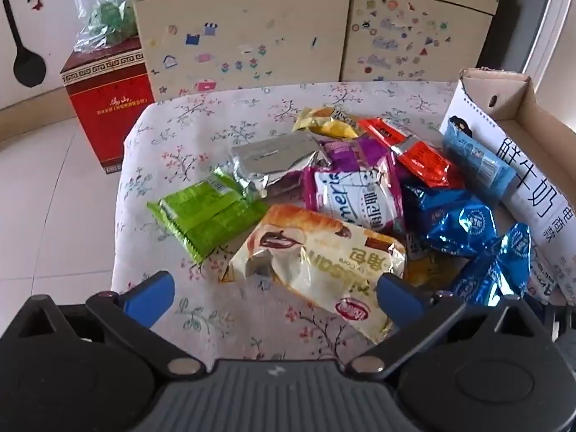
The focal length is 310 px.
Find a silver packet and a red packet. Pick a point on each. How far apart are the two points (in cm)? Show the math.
Silver packet: pixel (269, 168), depth ≈ 26.6 cm
Red packet: pixel (420, 158), depth ≈ 24.0 cm
Offset across the image ≈ 12.6 cm
Depth offset = 26.6 - 24.0 = 2.6 cm
Distance = √(offset across the image² + depth offset²) = √(12.6² + 2.6²) = 12.9 cm
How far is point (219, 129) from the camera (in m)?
0.35
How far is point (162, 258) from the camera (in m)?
0.24
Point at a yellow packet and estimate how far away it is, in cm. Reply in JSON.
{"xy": [332, 262], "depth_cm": 17.9}
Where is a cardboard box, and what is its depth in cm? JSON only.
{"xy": [108, 88], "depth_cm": 52.4}
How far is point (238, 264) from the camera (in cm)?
20.3
